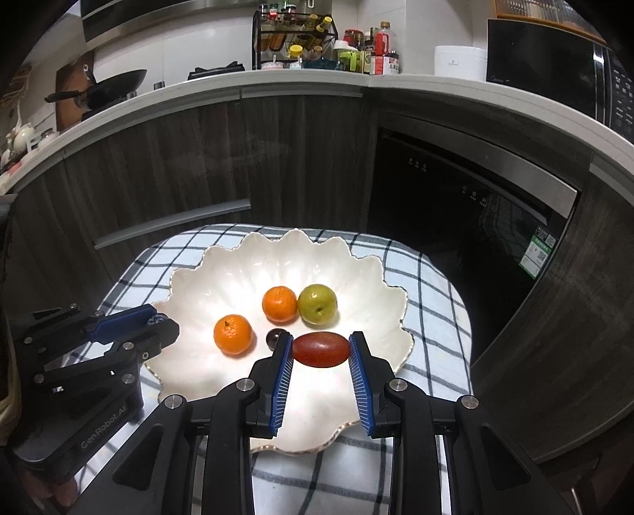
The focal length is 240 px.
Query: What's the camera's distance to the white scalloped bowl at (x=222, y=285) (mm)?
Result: 315 mm
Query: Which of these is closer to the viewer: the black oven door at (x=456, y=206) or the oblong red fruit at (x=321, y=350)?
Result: The oblong red fruit
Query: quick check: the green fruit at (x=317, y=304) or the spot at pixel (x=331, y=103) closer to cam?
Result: The green fruit at (x=317, y=304)
